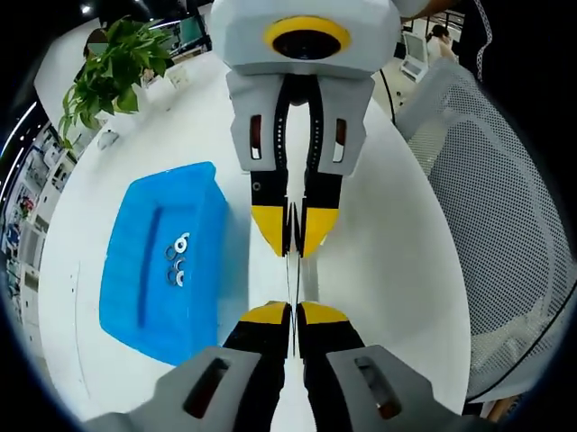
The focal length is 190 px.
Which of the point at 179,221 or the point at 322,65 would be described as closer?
the point at 322,65

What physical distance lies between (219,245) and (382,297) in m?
0.152

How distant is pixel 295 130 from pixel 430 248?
0.739 feet

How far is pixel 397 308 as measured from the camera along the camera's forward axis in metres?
0.131

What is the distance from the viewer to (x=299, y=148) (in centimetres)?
22.9

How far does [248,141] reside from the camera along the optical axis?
0.103 metres

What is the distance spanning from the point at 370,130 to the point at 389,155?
5.6cm

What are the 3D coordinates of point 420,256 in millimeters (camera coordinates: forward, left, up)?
(150, -123, -38)

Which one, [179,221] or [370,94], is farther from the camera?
[179,221]

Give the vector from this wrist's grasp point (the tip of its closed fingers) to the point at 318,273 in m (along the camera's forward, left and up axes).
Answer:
(0.039, -0.019, 0.011)

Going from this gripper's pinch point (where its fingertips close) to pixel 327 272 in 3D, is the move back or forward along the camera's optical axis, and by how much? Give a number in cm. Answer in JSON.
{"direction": "forward", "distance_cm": 3.8}

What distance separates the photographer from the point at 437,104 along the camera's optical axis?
0.604ft

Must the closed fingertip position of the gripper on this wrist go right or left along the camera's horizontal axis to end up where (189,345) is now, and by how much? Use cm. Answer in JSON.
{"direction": "left", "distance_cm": 6.7}

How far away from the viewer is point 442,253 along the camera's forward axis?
14.8cm

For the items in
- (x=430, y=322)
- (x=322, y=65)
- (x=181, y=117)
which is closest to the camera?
(x=322, y=65)

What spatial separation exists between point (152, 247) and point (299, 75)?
220 millimetres

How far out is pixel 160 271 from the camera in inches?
6.30

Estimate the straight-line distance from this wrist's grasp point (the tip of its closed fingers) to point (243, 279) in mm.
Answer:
61

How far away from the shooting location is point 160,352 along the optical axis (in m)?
0.117

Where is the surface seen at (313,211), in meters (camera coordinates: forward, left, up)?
(0.119, -0.013, 0.004)

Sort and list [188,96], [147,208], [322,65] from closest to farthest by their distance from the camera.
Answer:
[322,65] → [147,208] → [188,96]

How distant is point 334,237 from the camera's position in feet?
0.554

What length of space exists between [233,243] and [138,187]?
13.4 cm

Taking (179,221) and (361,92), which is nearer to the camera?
(361,92)

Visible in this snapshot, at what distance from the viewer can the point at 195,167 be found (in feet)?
0.511

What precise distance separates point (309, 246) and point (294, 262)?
0.120ft

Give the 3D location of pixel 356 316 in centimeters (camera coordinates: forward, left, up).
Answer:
(13.3, -5.2, -8.1)
